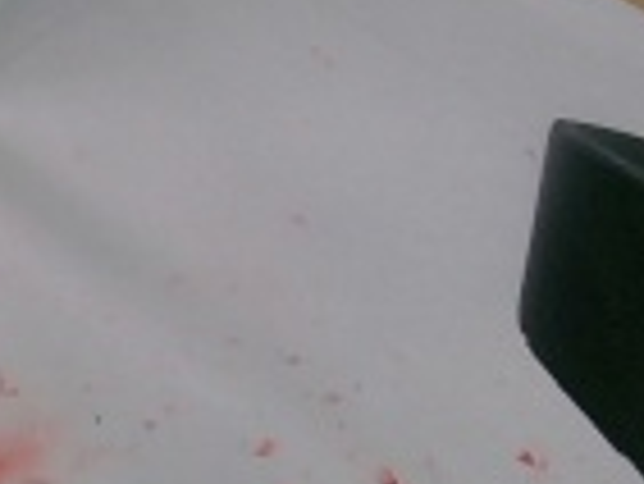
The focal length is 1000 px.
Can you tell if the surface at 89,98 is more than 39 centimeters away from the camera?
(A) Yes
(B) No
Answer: (B)
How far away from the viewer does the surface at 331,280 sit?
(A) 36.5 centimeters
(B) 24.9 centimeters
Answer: (B)
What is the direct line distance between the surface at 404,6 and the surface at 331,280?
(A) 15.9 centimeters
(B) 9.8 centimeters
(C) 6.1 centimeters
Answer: (A)
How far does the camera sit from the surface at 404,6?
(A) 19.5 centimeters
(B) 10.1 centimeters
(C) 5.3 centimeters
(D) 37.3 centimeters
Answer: (D)
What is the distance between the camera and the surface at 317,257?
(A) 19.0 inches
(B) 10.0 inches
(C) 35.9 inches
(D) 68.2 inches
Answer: (B)
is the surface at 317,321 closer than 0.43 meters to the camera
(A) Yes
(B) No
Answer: (A)
